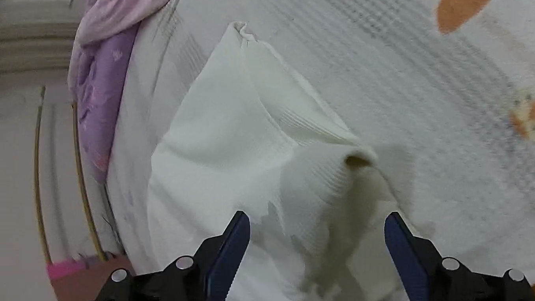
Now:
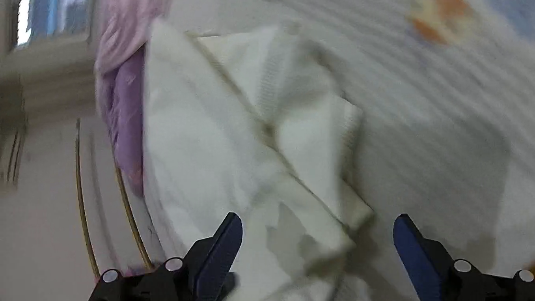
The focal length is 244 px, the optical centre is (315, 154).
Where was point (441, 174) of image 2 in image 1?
[503, 224]
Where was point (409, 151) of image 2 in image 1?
[486, 206]
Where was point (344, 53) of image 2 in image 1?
[451, 118]
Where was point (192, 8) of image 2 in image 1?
out of view
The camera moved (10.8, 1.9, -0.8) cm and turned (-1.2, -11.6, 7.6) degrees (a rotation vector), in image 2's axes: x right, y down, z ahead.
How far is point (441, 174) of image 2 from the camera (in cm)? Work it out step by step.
Same point in image 1: (503, 224)
Lens distortion: too large to triangulate
Depth by eye ≈ 11.5 cm
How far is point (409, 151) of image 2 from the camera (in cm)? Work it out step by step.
Same point in image 1: (486, 206)
Lens distortion: too large to triangulate
Depth by eye ≈ 12.6 cm
